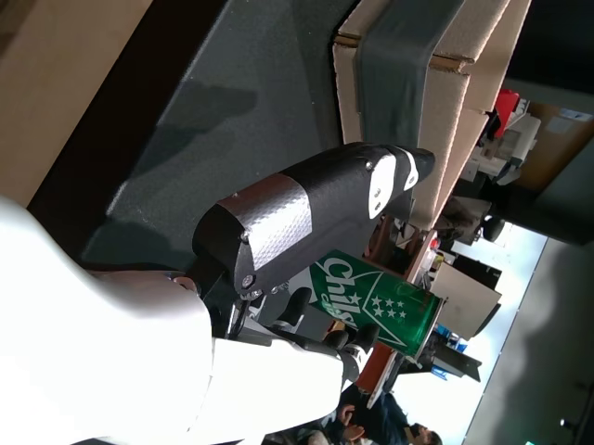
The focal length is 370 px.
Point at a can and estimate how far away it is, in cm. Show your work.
Position in the image: (371, 302)
Edges: (356, 327), (383, 272)
Apparent size = √((383 - 356)² + (327 - 272)²) = 61 px
Actual size ≈ 4.7 cm
Depth = focal length · actual size / apparent size = 370 · 4.7 / 61 = 28.5 cm
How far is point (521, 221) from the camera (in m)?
4.841
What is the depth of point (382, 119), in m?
0.272
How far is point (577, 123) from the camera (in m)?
3.693
